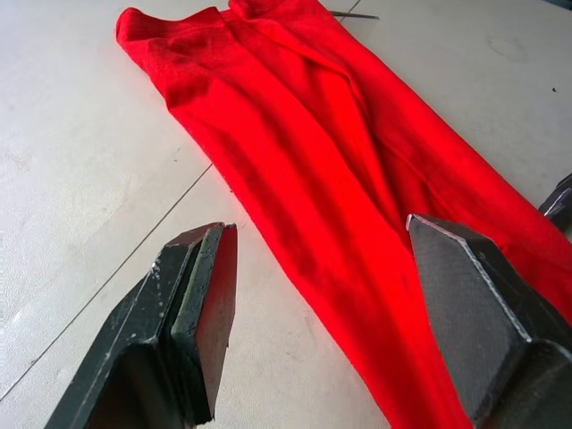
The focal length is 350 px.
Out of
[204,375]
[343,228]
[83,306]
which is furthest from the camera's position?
[343,228]

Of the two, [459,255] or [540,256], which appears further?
[540,256]

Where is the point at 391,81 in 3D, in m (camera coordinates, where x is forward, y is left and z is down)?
(0.286, -0.086, -0.108)

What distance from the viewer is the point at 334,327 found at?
166 millimetres

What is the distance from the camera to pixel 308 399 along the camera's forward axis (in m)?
0.148

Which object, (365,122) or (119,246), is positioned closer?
(119,246)

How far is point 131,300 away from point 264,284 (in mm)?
113

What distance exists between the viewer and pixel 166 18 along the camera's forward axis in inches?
10.84

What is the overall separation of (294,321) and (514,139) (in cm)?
26.2

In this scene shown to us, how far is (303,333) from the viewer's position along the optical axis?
16.4 cm

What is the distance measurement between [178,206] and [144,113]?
0.070 meters

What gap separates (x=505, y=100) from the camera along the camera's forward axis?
0.334 m

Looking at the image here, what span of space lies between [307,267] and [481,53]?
344mm

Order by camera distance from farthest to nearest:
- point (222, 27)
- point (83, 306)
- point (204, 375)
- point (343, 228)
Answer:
point (222, 27)
point (343, 228)
point (83, 306)
point (204, 375)

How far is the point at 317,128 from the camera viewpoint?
0.237 metres

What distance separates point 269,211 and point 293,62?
14.5 centimetres

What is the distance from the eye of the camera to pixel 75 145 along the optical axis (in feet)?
0.627

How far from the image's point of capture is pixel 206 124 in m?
0.223

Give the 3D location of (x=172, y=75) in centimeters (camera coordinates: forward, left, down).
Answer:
(23.3, 7.6, -9.2)

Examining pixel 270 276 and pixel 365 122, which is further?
pixel 365 122

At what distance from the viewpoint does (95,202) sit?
175 mm

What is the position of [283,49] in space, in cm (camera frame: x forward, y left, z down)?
(28.8, 0.3, -13.5)

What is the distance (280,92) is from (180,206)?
119 mm
